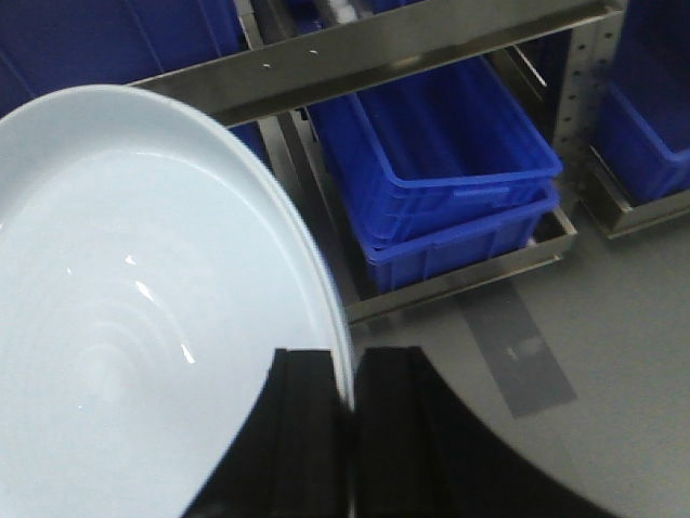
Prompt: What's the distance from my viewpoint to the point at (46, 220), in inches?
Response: 7.6

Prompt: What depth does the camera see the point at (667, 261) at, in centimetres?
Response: 116.1

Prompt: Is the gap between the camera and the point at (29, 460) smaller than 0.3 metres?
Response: yes

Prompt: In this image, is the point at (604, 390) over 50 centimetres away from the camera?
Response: yes

